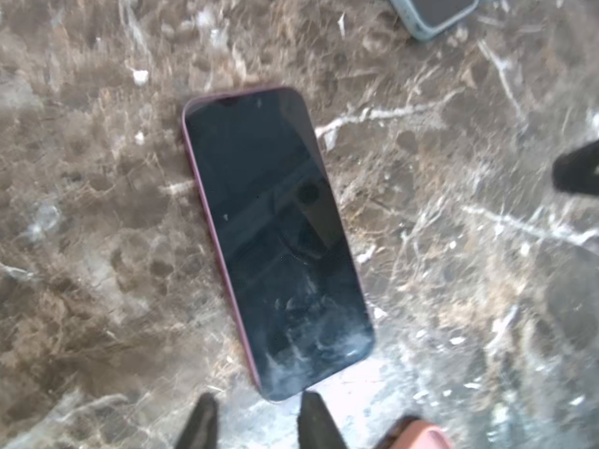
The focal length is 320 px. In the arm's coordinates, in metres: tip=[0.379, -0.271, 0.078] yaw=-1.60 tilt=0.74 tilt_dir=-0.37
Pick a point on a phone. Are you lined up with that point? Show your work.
Phone: at (251, 140)
Going straight down, the gripper lands at: (214, 371)
Gap right in the picture ≈ 0.015 m
Gap up in the picture ≈ 0.108 m
Picture right, in the arm's axes = (cos(yaw), sin(yaw)) = (cos(-1.60), sin(-1.60)) = (-0.029, -1.000)
Picture up, in the arm's axes = (-sin(yaw), cos(yaw)) = (1.000, -0.029)
Move = gap right × picture right + gap up × picture up = 0.015 × (-0.029, -1.000) + 0.108 × (1.000, -0.029) = (0.108, -0.018) m
Goal = tip + move = (0.379, -0.271) + (0.108, -0.018) = (0.487, -0.289) m
Distance to move = √(0.108² + (-0.018)²) = 0.109 m
Lined up (within 0.02 m)? 0.109 ≥ 0.02, so no
